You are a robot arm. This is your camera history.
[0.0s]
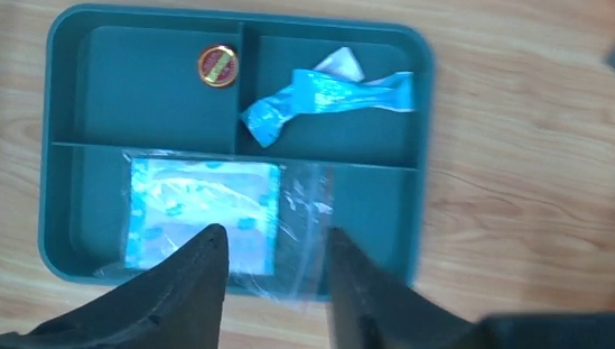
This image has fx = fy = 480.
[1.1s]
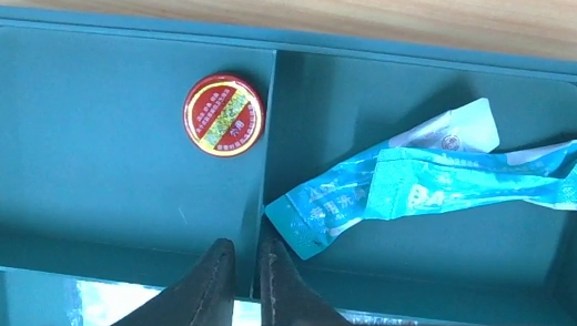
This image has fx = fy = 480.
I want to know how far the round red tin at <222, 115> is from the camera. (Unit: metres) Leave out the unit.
0.14
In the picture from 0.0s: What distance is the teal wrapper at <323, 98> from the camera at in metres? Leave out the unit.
0.28
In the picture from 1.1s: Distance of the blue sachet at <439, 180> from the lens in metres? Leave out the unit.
0.14
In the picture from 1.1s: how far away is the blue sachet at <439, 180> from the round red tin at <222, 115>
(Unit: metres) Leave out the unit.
0.07
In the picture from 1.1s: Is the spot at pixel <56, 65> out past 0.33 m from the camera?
no
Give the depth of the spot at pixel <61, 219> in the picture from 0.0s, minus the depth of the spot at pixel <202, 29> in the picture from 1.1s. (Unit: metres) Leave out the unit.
0.16
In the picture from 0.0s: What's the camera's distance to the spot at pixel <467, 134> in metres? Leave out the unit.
0.29
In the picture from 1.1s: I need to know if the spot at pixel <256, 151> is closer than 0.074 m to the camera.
no
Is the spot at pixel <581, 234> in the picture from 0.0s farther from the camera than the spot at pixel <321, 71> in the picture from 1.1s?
yes
